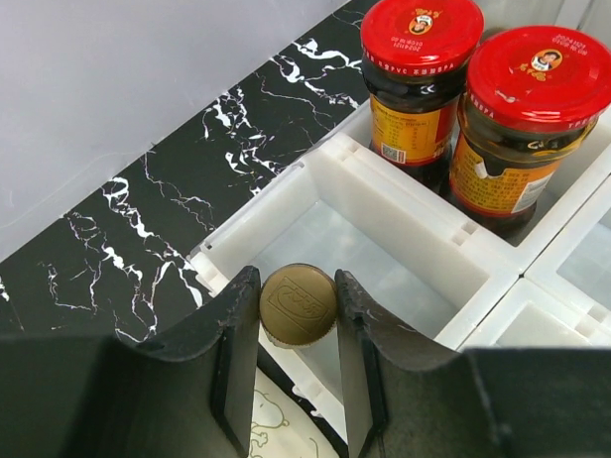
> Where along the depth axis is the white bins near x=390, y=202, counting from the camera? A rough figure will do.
Along the camera's viewing axis, the white bins near x=390, y=202 is 23 centimeters out.
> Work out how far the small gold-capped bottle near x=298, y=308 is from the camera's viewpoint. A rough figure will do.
Relative to the camera, the small gold-capped bottle near x=298, y=308 sits at a depth of 13 centimeters.
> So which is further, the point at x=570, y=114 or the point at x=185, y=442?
Comparing the point at x=185, y=442 and the point at x=570, y=114, the more distant object is the point at x=570, y=114.
